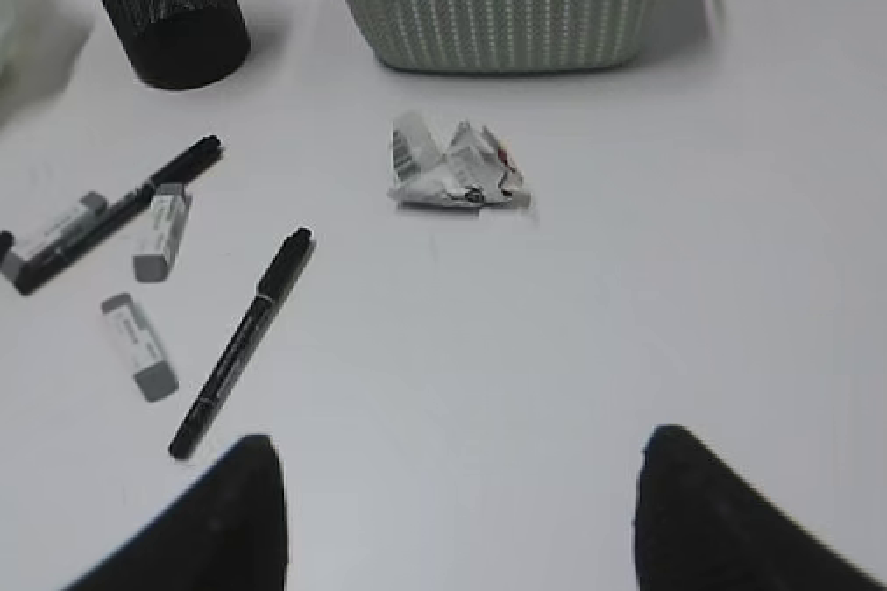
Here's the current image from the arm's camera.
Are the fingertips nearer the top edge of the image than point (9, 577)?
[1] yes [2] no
1
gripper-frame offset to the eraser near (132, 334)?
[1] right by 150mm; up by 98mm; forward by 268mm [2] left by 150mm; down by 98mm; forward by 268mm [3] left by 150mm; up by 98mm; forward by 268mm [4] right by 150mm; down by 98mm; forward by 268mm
2
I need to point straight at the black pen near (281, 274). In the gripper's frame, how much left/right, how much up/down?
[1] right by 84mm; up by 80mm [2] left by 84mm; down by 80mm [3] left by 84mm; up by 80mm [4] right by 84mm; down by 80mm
2
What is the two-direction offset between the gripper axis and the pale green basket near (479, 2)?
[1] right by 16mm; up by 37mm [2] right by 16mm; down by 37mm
1
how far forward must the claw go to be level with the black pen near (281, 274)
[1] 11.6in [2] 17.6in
1
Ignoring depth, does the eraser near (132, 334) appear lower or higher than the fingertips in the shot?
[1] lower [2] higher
2
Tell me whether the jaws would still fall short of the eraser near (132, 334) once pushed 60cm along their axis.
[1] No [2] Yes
1
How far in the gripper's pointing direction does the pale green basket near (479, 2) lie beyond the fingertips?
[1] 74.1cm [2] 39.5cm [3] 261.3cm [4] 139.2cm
2
